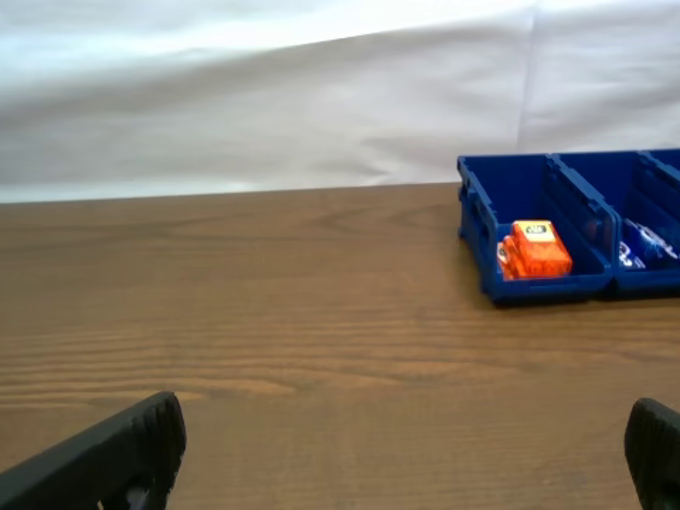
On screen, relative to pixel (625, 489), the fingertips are higher.
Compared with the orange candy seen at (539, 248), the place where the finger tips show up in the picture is lower.
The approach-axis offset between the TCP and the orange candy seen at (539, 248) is 28.5 cm.
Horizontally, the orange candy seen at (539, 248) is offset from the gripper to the right.
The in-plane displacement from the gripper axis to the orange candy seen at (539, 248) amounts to 10.3 cm to the right and 9.3 cm down.
